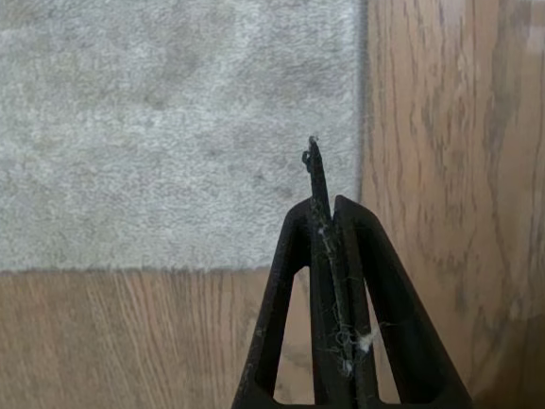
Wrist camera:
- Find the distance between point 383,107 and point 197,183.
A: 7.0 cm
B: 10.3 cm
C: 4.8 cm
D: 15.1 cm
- D
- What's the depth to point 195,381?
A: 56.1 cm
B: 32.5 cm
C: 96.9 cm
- A
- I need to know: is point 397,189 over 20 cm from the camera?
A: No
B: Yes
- B
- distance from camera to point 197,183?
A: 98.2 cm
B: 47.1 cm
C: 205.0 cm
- B
